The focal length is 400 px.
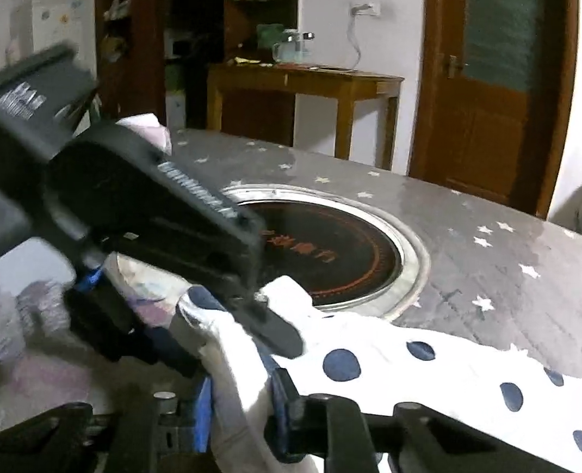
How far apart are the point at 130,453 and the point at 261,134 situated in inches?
114.52

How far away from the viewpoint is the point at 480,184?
2.349 m

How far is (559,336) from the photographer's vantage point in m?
0.307

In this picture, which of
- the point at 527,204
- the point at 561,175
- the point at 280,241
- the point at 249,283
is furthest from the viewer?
the point at 527,204

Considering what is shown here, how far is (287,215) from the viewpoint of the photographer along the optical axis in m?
0.493

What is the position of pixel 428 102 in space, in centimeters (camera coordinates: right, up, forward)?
(80.6, 77.9, 215.7)

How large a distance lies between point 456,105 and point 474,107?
118 millimetres

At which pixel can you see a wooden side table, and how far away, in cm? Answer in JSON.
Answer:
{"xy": [307, 78], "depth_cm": 166.1}

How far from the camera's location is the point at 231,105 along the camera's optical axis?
2.919 m

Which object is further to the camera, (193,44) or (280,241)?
(193,44)

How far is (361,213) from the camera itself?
51.5 cm

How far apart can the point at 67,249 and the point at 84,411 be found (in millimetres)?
101

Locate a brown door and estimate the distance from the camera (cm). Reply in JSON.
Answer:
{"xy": [497, 45], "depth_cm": 199.4}

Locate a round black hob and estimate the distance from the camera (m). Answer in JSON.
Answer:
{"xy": [328, 252], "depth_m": 0.415}

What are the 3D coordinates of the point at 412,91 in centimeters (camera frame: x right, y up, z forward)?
(71.7, 85.1, 218.5)

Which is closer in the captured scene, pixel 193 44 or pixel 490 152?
pixel 490 152

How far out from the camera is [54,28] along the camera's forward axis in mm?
2629

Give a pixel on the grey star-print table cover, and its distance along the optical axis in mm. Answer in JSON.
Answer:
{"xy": [513, 252], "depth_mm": 451}

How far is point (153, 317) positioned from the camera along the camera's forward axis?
29.3 centimetres

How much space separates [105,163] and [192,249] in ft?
0.165

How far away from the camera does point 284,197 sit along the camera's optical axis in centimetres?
54.8
